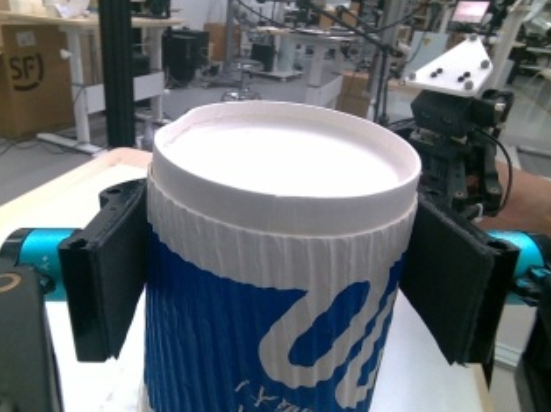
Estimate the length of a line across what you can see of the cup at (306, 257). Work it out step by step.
Real size: about 5.4 cm
Edges: (152, 255), (401, 259)
Apparent size = sqrt((401 - 152)^2 + (259 - 255)^2) = 249 px
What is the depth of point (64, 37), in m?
2.39
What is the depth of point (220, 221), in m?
0.07
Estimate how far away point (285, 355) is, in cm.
7.7
